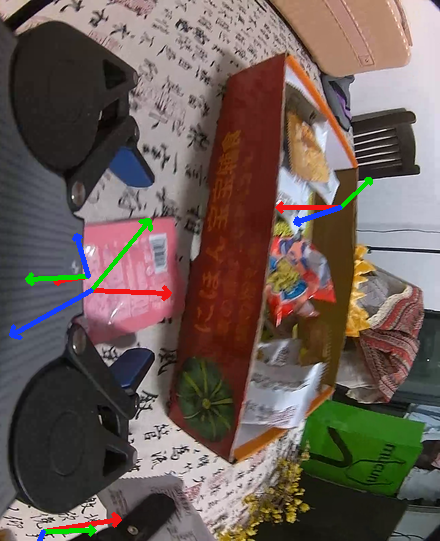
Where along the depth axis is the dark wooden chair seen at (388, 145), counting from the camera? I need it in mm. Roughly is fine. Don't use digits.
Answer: seven hundred thirty-five millimetres
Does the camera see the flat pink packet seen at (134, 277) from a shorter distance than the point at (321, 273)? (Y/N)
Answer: Y
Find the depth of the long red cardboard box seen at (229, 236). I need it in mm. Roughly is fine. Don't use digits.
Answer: one hundred sixty-three millimetres
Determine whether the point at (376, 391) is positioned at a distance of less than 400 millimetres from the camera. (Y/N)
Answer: N
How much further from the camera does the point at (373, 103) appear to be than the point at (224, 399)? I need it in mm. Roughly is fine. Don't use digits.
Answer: four hundred fifty millimetres
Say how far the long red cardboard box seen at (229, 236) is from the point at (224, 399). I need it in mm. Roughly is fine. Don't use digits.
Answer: one hundred four millimetres
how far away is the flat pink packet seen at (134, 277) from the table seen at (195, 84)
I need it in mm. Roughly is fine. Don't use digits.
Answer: one hundred seventy-two millimetres
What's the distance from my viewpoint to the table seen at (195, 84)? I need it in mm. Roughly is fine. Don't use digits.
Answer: one hundred seventy-nine millimetres
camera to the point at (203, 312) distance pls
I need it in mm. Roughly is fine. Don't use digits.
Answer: one hundred sixty-nine millimetres
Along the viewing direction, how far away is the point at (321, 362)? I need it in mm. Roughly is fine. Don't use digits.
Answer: one hundred fifty-seven millimetres
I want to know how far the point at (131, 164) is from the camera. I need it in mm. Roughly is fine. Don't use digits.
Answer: one hundred seven millimetres
